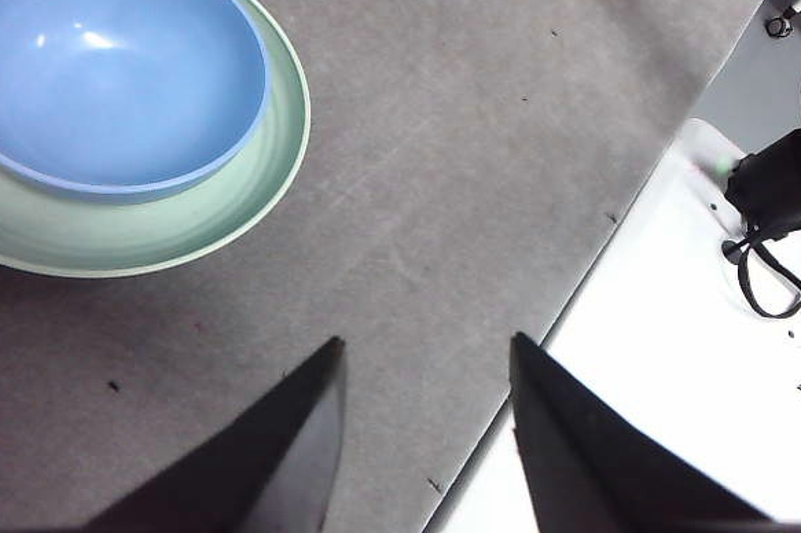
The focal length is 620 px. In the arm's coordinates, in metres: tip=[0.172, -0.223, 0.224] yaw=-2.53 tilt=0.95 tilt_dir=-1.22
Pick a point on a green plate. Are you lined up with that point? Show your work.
Green plate: at (40, 231)
Where the gripper would land if lowered vertically: (285, 486)
Gap right in the image ≈ -0.117 m
Gap up in the image ≈ 0.087 m
Image right, in the arm's axes = (cos(yaw), sin(yaw)) = (cos(-2.53), sin(-2.53)) = (-0.819, -0.574)
Image up, in the arm's axes = (-sin(yaw), cos(yaw)) = (0.574, -0.819)
Move = gap right · image right + gap up · image up = -0.117 · (-0.819, -0.574) + 0.087 · (0.574, -0.819) = (0.146, -0.004) m
Target = tip + move = (0.172, -0.223) + (0.146, -0.004) = (0.318, -0.227) m
Length of the move = √(0.146² + (-0.004)²) = 0.146 m
Lined up (within 0.02 m)? 0.146 ≥ 0.02, so no
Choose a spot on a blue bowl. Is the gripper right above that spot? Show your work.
Blue bowl: at (125, 72)
Where the gripper would land if lowered vertically: (285, 486)
Gap right in the image ≈ -0.107 m
Gap up in the image ≈ 0.183 m
Image right, in the arm's axes = (cos(yaw), sin(yaw)) = (cos(-2.53), sin(-2.53)) = (-0.819, -0.574)
Image up, in the arm's axes = (-sin(yaw), cos(yaw)) = (0.574, -0.819)
Move = gap right · image right + gap up · image up = -0.107 · (-0.819, -0.574) + 0.183 · (0.574, -0.819) = (0.193, -0.088) m
Target = tip + move = (0.172, -0.223) + (0.193, -0.088) = (0.365, -0.311) m
Length of the move = √(0.193² + (-0.088)²) = 0.212 m
Lined up (within 0.02 m)? 0.212 ≥ 0.02, so no
